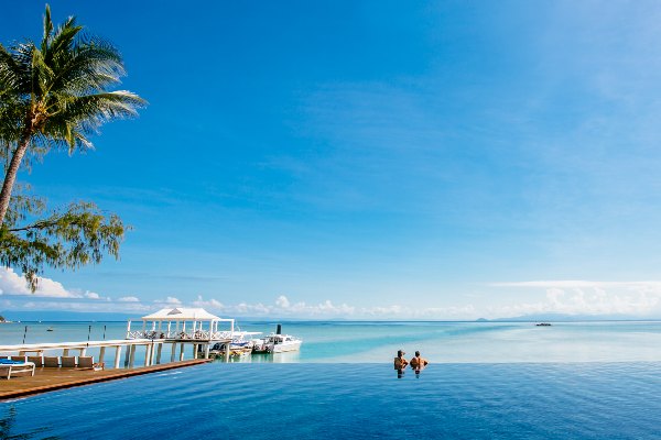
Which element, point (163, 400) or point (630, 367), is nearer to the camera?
point (163, 400)

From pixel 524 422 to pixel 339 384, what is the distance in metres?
13.1

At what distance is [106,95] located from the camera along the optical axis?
16.1m

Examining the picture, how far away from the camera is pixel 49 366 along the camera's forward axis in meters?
23.0

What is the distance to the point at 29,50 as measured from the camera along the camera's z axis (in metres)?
15.0

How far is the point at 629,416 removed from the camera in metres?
18.5

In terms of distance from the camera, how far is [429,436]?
585 inches

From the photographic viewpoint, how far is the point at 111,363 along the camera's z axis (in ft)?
139

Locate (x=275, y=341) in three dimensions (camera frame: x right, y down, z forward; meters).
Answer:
(-7.56, 16.87, 56.25)

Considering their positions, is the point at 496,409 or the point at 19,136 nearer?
the point at 19,136

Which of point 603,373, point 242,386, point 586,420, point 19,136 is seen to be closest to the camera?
point 19,136

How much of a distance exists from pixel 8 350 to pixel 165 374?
965cm

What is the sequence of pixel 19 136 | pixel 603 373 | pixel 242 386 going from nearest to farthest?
pixel 19 136 < pixel 242 386 < pixel 603 373

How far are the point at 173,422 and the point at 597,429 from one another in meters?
16.8

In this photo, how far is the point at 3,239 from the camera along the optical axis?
1373 cm

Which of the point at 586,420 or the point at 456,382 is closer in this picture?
the point at 586,420

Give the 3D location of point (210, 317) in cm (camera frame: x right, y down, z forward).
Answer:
(-1196, 975, 4059)

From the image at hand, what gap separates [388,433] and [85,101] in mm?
17238

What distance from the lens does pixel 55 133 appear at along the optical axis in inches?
610

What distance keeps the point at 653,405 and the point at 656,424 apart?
5.08 m

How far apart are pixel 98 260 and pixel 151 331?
1122 inches

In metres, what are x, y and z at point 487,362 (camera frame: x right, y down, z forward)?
(16.75, 15.22, 43.31)

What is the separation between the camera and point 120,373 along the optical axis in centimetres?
2344
